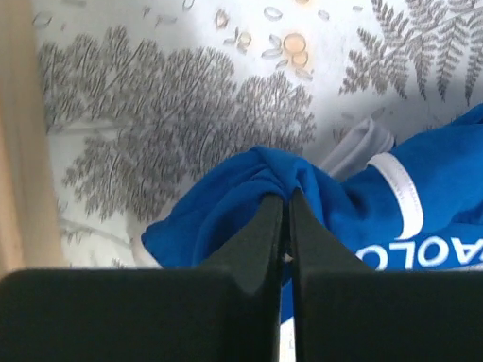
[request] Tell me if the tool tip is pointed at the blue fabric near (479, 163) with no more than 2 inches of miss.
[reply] No
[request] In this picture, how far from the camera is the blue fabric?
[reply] Approximately 7.4 inches
